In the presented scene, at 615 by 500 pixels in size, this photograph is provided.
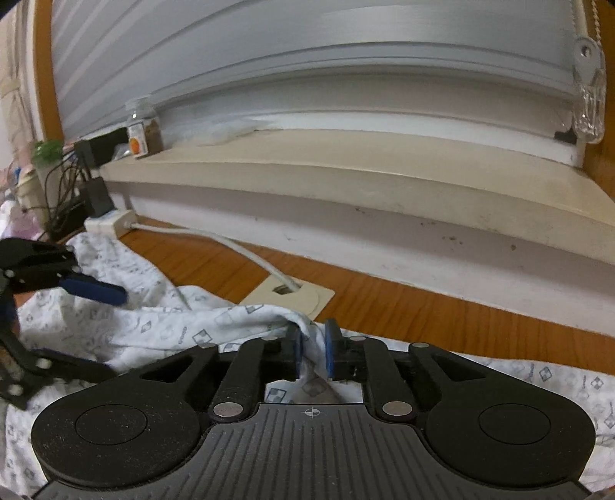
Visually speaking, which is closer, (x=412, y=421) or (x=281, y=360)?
(x=412, y=421)

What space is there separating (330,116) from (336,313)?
20.5 cm

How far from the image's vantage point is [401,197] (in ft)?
0.530

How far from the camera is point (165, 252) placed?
32.4 cm

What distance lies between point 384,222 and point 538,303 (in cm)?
15.2

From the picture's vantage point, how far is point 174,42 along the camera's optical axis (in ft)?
0.966

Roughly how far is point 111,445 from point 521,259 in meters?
0.245

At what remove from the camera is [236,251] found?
0.985ft

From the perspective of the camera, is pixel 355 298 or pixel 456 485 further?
pixel 355 298

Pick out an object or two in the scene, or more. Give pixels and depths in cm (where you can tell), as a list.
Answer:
- cream window sill [346, 169]
- small jar [144, 131]: 30.6 cm

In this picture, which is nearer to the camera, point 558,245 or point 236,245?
point 558,245

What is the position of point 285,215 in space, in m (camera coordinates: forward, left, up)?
(0.273, 0.028, 0.041)

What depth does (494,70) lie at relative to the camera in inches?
6.31

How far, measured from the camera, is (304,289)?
245 millimetres

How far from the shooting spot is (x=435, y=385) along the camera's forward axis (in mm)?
62

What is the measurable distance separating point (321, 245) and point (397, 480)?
0.236 m

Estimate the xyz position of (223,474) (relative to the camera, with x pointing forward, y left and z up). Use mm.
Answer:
(38, 16, -38)

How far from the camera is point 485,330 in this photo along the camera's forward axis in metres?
0.187
